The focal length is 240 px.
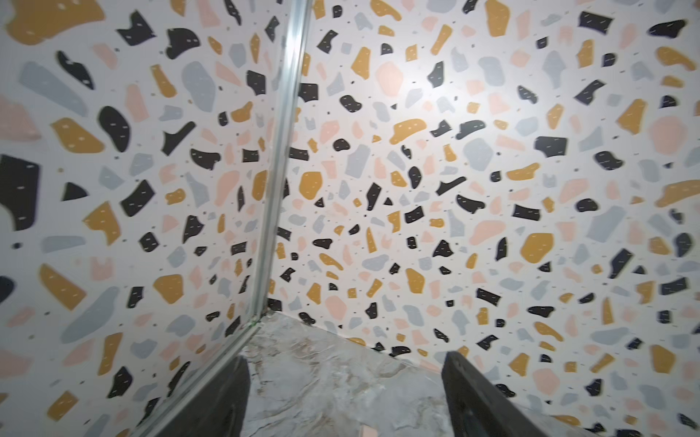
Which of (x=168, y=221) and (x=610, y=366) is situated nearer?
(x=168, y=221)

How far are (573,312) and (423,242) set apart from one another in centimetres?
33.5

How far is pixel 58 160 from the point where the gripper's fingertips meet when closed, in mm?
323

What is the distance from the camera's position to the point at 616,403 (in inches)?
20.69

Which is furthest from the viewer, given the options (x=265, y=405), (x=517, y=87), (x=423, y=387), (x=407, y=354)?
(x=407, y=354)

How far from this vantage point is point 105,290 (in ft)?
0.975

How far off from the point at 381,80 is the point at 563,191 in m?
0.407

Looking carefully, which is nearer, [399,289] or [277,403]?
[277,403]

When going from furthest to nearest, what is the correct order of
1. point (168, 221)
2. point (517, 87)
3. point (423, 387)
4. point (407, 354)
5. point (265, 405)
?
point (407, 354)
point (423, 387)
point (517, 87)
point (265, 405)
point (168, 221)

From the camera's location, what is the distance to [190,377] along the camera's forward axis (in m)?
0.429

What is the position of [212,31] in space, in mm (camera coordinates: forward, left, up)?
(349, 190, 262)

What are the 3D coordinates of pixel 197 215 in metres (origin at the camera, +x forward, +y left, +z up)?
(0.401, 0.243, 0.018)

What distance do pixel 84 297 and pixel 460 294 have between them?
62.0 centimetres

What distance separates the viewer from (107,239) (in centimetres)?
28.8

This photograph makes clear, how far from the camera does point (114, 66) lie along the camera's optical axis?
253 mm

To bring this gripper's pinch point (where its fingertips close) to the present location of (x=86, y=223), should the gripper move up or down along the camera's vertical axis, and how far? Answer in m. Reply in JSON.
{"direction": "up", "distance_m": 0.055}

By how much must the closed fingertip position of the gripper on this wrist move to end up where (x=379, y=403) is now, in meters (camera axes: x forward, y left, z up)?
(0.359, -0.062, -0.255)

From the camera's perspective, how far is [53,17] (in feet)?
0.680

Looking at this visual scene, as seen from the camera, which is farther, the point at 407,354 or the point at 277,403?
the point at 407,354

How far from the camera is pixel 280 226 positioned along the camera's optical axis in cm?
58.9

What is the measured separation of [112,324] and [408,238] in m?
0.503

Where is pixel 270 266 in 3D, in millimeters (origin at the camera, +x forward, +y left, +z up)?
(612, 189, -90)

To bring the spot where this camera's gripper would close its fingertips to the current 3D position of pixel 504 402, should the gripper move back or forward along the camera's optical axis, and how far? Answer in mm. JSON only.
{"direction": "back", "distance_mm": 27}

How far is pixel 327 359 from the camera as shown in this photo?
0.525 metres

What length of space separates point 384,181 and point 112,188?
43.0cm

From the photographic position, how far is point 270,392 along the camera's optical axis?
1.403ft

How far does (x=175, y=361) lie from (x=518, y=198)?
69.7 centimetres
